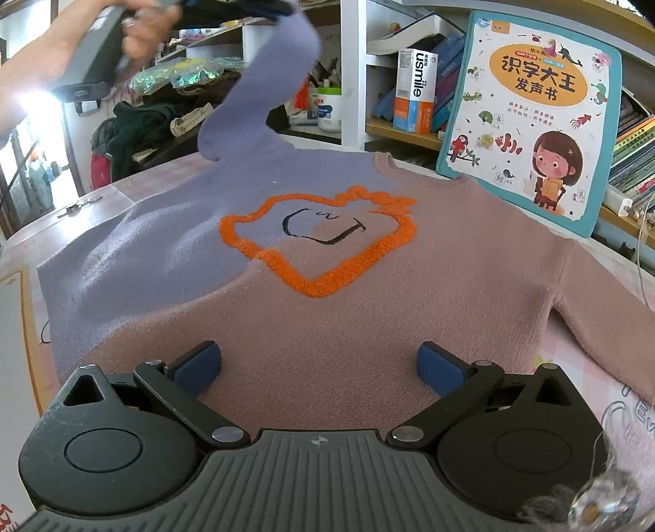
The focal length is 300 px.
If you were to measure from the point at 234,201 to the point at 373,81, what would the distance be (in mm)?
366

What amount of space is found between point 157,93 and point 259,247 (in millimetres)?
631

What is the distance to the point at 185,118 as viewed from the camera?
55.9 centimetres

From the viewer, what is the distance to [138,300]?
0.175 m

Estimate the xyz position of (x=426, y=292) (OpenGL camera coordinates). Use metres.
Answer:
(0.070, -0.012, -0.187)

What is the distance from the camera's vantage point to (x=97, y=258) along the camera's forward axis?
0.697 ft

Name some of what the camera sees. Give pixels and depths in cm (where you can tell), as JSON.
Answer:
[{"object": "pink checked cloth", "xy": [573, 360], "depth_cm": 14.1}, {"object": "picture book", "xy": [532, 114], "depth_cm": 28.4}, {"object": "pink sleeve", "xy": [593, 295]}]

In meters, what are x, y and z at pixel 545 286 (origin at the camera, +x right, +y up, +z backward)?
(0.161, -0.009, -0.171)

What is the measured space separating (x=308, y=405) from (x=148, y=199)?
0.946 feet

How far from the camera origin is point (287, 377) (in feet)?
0.451

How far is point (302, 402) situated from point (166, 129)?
2.117 feet

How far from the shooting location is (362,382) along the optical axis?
13.5cm

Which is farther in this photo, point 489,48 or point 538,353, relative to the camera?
point 489,48

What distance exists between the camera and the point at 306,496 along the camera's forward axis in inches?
1.59

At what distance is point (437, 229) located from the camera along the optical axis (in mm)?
249

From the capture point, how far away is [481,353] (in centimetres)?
14.4

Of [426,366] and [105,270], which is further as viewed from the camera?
[105,270]
